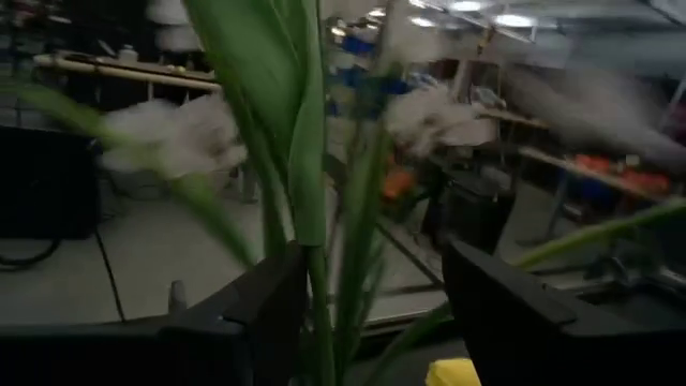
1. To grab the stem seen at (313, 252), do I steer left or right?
left
